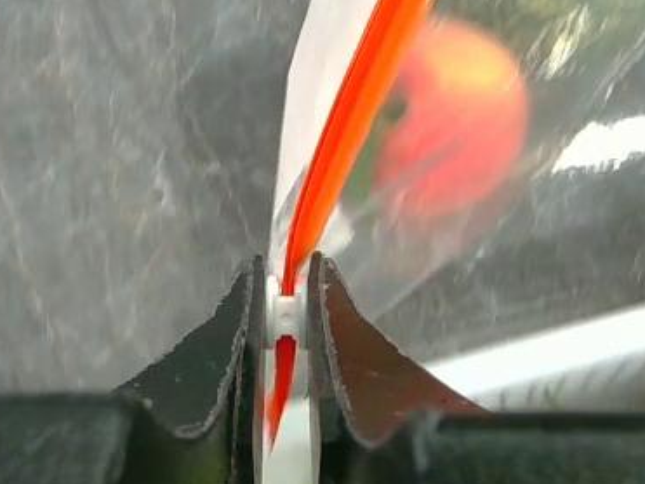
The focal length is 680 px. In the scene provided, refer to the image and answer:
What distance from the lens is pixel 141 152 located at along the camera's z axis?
1.188ft

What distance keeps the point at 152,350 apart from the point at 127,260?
49 millimetres

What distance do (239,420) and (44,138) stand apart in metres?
0.35

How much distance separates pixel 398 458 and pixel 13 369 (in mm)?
372

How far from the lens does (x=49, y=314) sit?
0.36m

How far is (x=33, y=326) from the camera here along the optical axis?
364mm

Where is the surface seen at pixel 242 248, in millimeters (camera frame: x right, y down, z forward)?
(-41, 3, 347)

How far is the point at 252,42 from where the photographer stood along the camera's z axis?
0.36m

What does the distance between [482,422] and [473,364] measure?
192 mm

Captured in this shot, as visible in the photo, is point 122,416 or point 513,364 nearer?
point 122,416

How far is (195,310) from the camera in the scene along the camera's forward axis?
0.35 m

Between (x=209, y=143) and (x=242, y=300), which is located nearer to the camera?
(x=242, y=300)

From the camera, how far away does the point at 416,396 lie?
3.21 inches

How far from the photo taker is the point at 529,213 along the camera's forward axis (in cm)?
32.4

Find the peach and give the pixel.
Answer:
[459, 119]

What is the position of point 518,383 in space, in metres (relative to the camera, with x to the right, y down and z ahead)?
(0.061, 0.044, 0.219)

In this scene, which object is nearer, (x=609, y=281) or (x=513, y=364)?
(x=513, y=364)

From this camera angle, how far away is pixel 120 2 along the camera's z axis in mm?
373
